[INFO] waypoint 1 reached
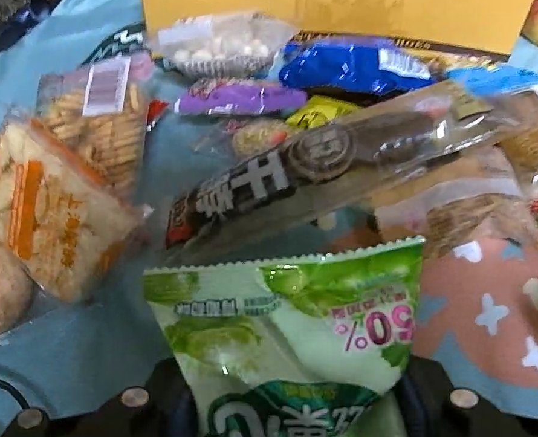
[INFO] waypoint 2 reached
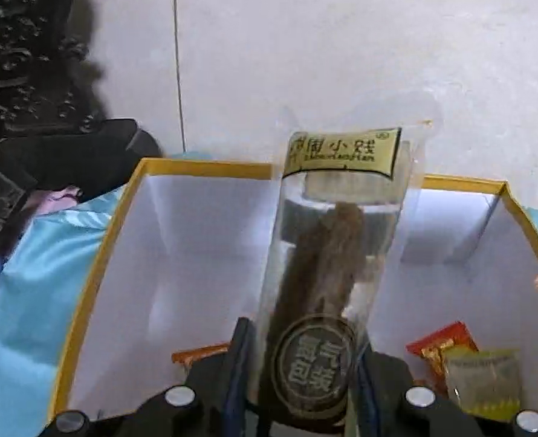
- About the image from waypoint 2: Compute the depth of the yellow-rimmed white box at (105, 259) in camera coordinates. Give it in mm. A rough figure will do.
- around 221 mm
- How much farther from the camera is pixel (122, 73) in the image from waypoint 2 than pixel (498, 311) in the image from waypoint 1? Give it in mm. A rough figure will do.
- 225 mm
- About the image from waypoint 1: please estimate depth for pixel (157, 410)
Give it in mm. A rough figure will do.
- around 74 mm
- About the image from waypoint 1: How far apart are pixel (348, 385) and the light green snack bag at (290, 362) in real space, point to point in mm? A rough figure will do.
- around 15 mm
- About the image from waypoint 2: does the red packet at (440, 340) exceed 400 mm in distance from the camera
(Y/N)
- N
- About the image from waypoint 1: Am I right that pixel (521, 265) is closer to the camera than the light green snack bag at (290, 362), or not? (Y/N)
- N
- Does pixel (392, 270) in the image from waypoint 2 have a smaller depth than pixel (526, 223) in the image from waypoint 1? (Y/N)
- N
